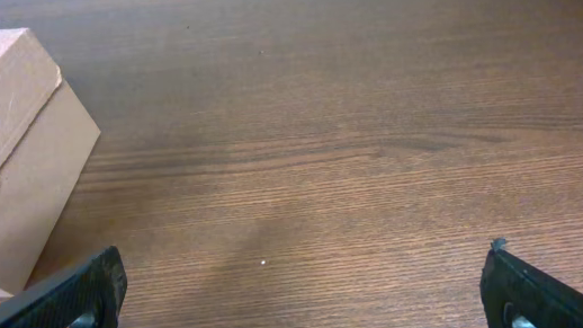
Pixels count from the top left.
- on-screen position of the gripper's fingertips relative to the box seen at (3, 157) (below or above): Below.
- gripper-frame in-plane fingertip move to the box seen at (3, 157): 17.3 cm to the left and 2.8 cm down.
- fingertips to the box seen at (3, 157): 20.6 cm.
